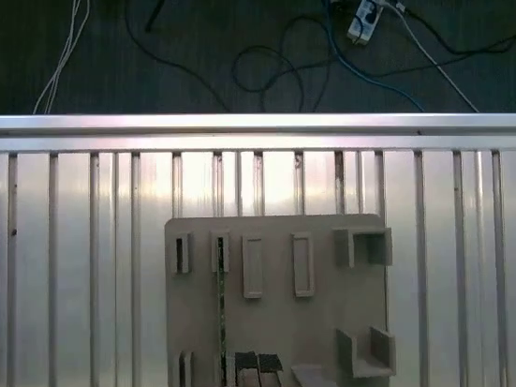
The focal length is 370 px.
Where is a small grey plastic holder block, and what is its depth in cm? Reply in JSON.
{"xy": [374, 360], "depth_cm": 33.1}
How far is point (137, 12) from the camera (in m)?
1.204
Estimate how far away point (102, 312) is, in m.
0.353
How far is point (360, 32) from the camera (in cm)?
119.9
